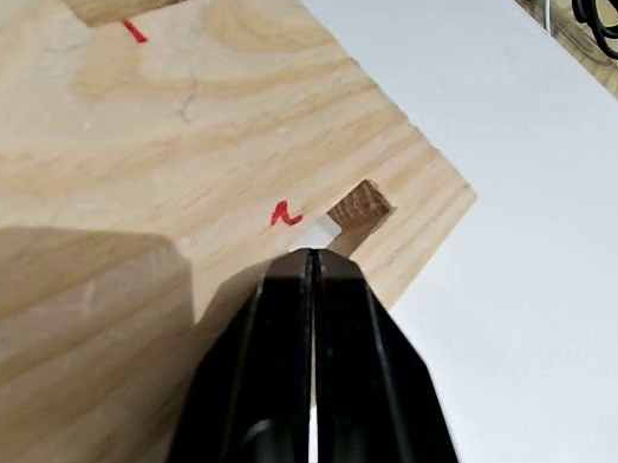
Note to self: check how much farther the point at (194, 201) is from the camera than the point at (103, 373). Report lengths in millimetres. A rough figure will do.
21 mm
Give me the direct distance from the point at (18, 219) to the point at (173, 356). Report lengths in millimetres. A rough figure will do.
43 mm
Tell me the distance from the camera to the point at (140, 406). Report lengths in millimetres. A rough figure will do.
73 mm
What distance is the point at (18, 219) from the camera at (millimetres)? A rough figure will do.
76 mm
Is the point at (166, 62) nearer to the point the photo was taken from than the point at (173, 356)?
nope
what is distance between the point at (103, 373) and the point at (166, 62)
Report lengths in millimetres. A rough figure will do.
83 mm
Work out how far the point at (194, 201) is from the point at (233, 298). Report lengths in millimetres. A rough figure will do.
28 mm
